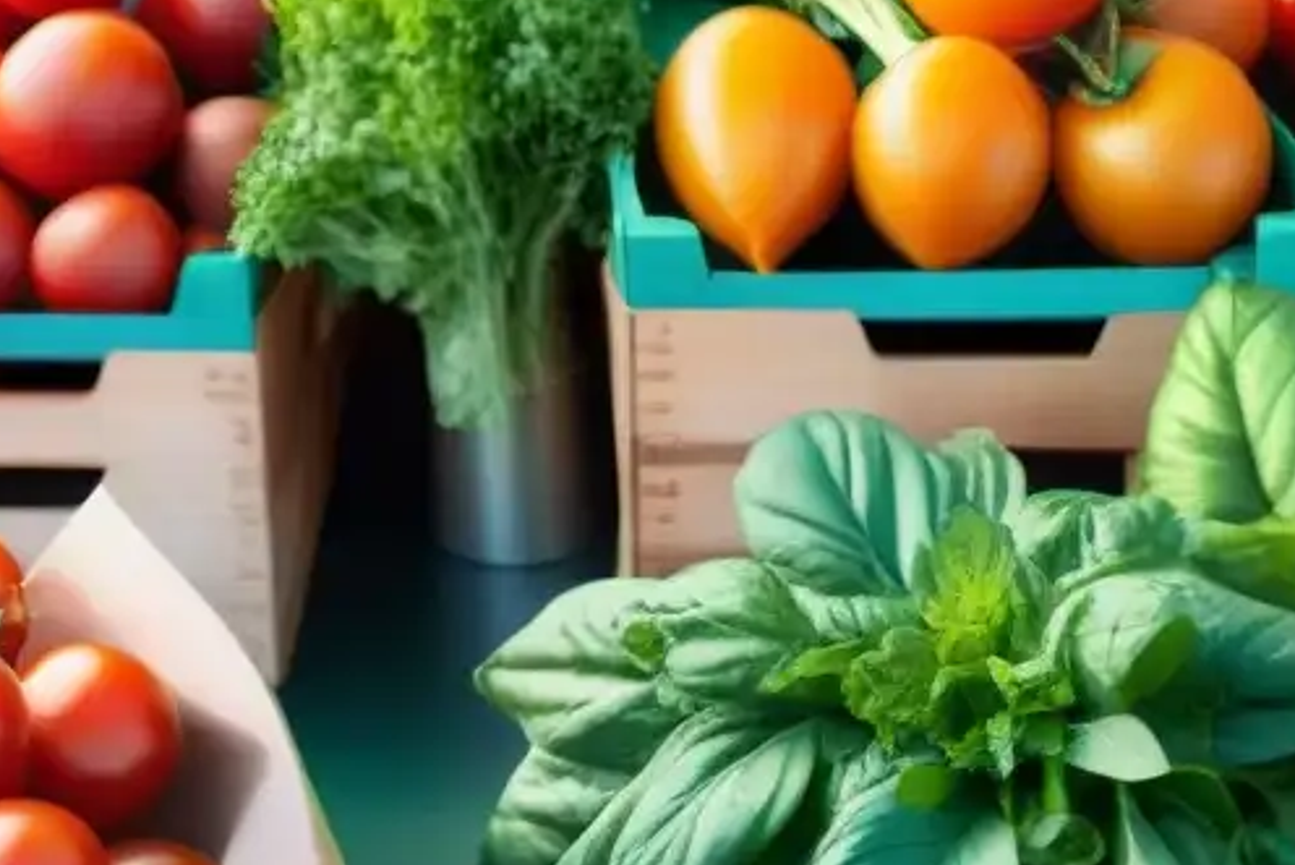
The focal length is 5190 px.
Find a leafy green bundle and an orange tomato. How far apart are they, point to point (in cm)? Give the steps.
Leafy green bundle: at (447, 92), depth ≈ 175.7 cm
Orange tomato: at (755, 131), depth ≈ 174.5 cm
Gap in the image plane ≈ 10.6 cm
Depth gap = 175.7 − 174.5 = 1.2 cm
Straight-line distance = √(gap in the image plane² + depth gap²) = √(10.6² + 1.2²) = 10.7 cm
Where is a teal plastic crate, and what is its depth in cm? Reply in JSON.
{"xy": [951, 293], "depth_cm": 175.4}
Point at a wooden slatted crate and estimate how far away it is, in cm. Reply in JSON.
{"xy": [43, 458], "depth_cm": 178.8}
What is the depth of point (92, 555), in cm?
165.3
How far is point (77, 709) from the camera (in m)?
1.569
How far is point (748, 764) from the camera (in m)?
1.518
